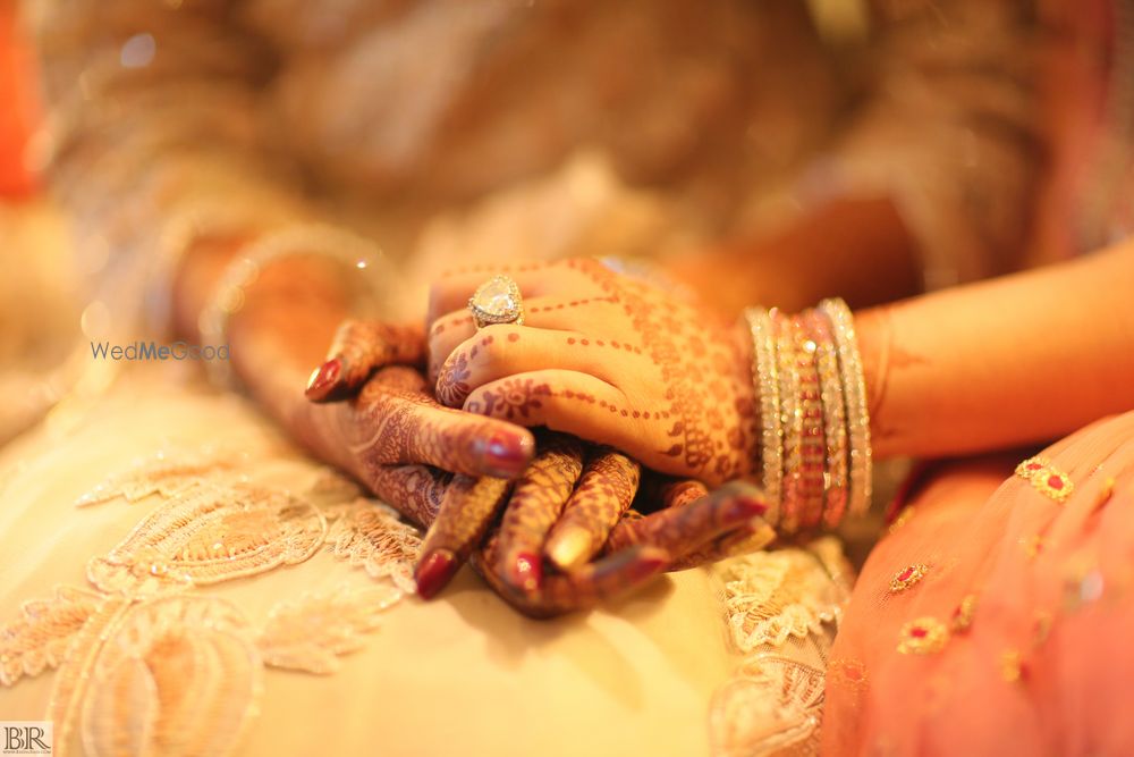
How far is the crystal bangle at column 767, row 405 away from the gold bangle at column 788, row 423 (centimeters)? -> 0.8 cm.
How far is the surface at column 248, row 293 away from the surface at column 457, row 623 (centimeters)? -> 21.1 cm.
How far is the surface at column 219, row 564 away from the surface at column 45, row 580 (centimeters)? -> 4.4 cm.
